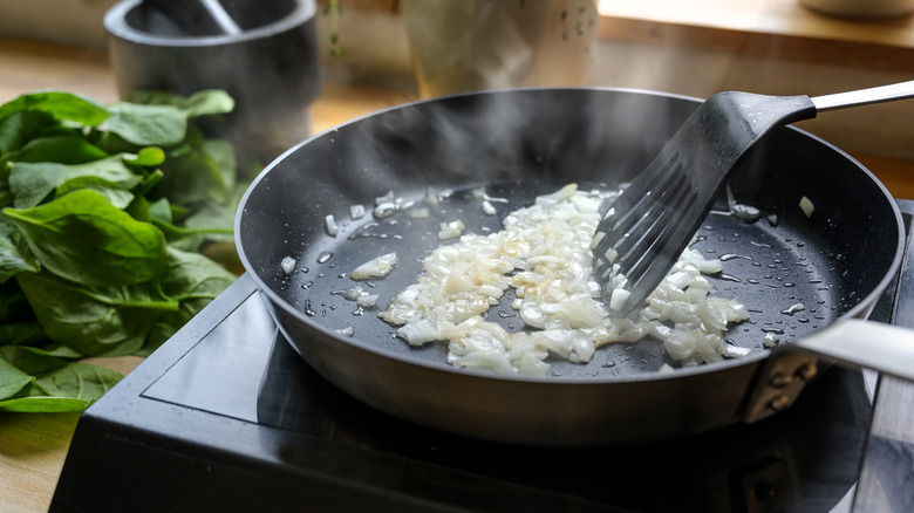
**Question:** How far into the scene is the spinach leaf located at (x=96, y=313), counting from the camera in inches?
**Answer:** I'd estimate 23.0 inches.

**Question:** Figure out the length of the pan rim. I need it in inches.
**Answer:** I make the pan rim about 9.5 inches.

**Question:** Tell me the distance between the camera and the pan rim. I need it in inches.
**Answer:** Approximately 16.5 inches.

